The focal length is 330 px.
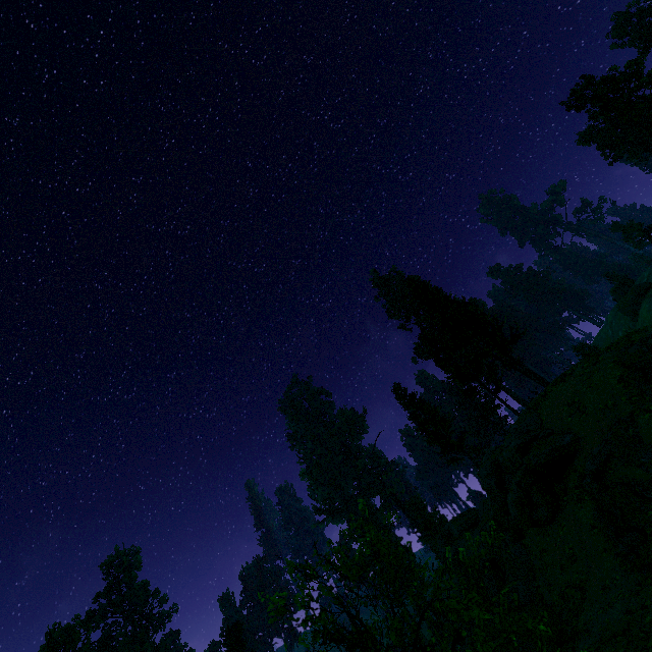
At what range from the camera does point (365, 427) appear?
250 feet

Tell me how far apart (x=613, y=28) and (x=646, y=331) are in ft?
277

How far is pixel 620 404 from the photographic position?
1745 cm

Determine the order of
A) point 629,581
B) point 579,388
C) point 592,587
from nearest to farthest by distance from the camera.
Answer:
point 629,581, point 592,587, point 579,388

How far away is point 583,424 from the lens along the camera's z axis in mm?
18859

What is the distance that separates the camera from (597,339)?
71.1 m

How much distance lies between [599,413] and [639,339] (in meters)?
5.00

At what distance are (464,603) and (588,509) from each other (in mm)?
16067

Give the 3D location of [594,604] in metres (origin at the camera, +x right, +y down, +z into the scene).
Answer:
(13.12, 13.62, 15.94)

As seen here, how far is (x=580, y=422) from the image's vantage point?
62.7ft

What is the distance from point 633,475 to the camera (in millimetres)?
15688

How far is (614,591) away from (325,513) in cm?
7337

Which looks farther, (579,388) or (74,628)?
(74,628)

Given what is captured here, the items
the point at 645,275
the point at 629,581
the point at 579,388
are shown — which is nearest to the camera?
the point at 629,581

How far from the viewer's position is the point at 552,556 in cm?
2047

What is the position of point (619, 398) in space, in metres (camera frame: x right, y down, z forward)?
(15.92, 3.95, 17.66)

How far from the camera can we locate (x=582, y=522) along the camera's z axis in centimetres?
1783

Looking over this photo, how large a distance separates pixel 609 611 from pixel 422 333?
3165 centimetres

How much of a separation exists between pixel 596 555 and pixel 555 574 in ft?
16.6

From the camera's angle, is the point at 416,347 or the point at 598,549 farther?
the point at 416,347

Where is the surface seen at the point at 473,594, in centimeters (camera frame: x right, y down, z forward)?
(368, 671, 815)

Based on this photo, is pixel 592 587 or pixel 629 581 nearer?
pixel 629 581

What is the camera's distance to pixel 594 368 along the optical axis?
20344 millimetres
